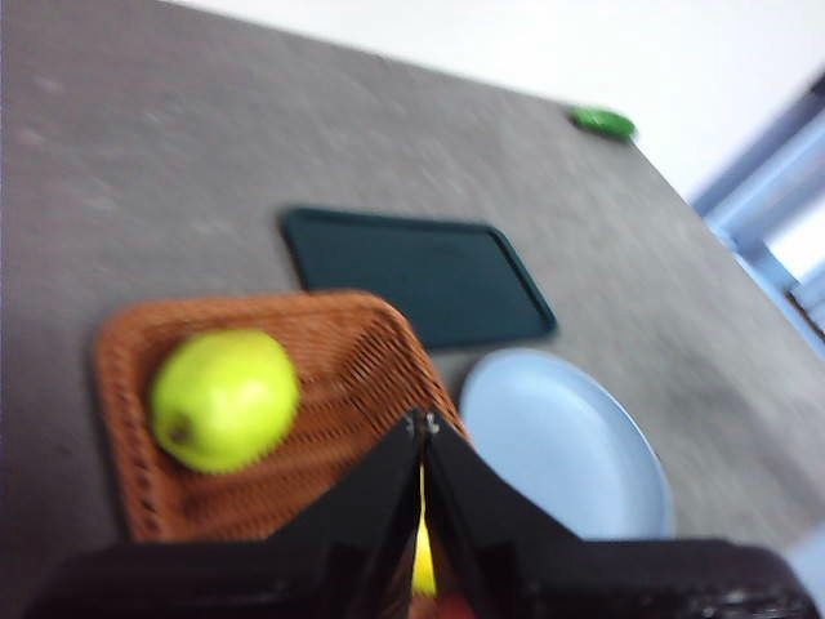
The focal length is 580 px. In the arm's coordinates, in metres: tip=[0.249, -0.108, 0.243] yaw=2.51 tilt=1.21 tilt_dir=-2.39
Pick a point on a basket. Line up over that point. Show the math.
Basket: at (349, 388)
Spot straight below the gripper: below the image
Offset right in the image ~ 0.052 m
Offset up in the image ~ 0.187 m
Image right, in the arm's axes = (cos(yaw), sin(yaw)) = (cos(2.51), sin(2.51)) = (-0.807, 0.590)
Image up, in the arm's axes = (-sin(yaw), cos(yaw)) = (-0.590, -0.807)
Move = offset right * image right + offset up * image up = 0.052 * (-0.807, 0.590) + 0.187 * (-0.590, -0.807) = (-0.152, -0.120) m
Target = tip + move = (0.249, -0.108) + (-0.152, -0.120) = (0.097, -0.228) m
Distance to move = sqrt((-0.152)**2 + (-0.120)**2) = 0.194 m
Lined up before moving (within 0.02 m)? 0.194 >= 0.02, so no
